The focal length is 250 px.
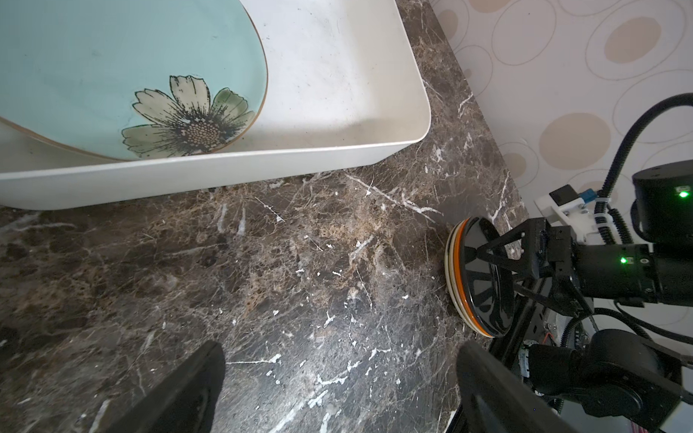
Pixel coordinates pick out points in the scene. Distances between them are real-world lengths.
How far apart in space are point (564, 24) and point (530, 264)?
0.441m

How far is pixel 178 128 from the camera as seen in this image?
0.634 ft

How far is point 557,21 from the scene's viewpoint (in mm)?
455

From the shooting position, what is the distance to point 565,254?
0.286 meters

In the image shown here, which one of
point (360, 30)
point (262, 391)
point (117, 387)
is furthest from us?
point (360, 30)

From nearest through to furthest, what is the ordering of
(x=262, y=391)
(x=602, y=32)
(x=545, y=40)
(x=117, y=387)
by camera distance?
(x=117, y=387)
(x=262, y=391)
(x=602, y=32)
(x=545, y=40)

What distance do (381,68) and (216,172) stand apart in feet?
0.799

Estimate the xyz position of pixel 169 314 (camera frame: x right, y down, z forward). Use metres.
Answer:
(-0.127, 0.066, 0.178)

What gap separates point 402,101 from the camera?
30.0 centimetres

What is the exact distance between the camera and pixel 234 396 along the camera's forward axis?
189 millimetres

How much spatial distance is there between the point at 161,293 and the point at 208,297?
0.031 metres

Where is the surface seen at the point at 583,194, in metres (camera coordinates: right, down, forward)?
(0.314, -0.027, 0.340)

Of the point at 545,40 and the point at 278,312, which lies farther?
the point at 545,40

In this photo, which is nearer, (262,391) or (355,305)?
(262,391)

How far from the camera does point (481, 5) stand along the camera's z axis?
0.516 m

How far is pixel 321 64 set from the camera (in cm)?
30.7

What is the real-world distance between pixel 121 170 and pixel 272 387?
180mm

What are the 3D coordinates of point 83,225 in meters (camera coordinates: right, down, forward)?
(-0.176, 0.005, 0.163)

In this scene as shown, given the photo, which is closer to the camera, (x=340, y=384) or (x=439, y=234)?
(x=340, y=384)

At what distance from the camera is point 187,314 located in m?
0.184

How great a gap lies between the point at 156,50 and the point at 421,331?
0.373 meters

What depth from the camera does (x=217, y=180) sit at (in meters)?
0.190

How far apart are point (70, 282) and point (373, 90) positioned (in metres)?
0.335
